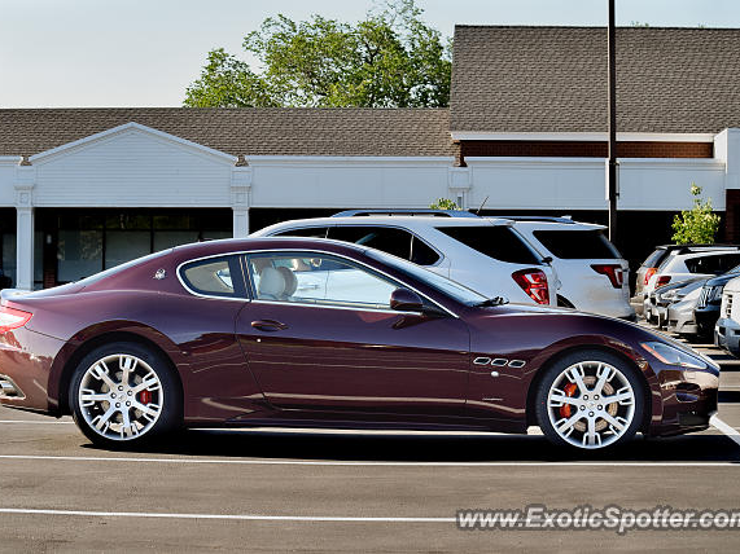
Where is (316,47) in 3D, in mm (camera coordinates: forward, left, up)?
(63910, 2693, 11658)

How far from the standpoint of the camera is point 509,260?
485 inches

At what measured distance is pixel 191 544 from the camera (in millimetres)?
5912

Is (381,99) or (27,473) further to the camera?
(381,99)

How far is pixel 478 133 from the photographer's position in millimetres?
39074

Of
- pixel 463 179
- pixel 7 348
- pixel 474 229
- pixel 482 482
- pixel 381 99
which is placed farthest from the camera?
pixel 381 99

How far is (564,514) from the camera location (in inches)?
261

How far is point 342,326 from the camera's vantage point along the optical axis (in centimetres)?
844

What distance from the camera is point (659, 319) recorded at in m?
21.0

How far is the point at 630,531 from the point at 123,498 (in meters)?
2.77

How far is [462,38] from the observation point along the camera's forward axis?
44448 millimetres

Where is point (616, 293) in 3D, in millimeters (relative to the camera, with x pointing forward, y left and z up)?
(14777, -2877, -189)

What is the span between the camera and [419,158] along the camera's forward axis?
3771 centimetres

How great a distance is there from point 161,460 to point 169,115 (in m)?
36.9

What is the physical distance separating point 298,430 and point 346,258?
6.07ft

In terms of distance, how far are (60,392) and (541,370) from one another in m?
3.32

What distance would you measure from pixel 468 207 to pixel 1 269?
1512 centimetres

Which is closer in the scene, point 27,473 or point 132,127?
point 27,473

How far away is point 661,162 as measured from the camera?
37.2 meters

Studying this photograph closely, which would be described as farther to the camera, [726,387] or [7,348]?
[726,387]

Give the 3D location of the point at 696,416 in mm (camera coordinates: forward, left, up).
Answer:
(8550, -2206, -941)

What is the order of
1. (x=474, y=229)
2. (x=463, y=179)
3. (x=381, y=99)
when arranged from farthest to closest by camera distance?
(x=381, y=99) > (x=463, y=179) > (x=474, y=229)

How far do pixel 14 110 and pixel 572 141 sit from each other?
1995cm
